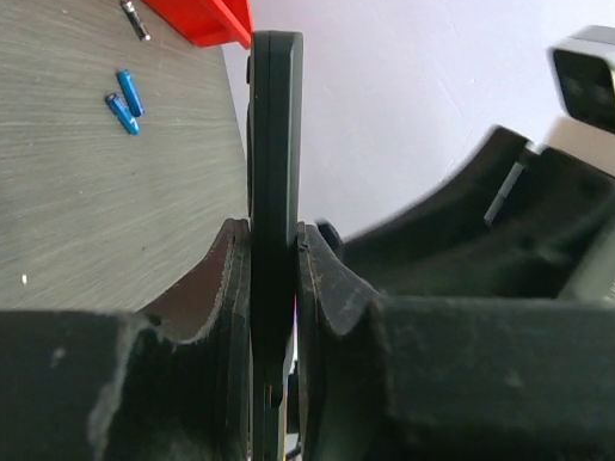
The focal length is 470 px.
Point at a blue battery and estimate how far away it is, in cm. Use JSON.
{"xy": [124, 78], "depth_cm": 41.2}
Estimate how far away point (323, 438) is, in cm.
6.7
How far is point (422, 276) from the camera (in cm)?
20.2
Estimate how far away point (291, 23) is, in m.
0.772
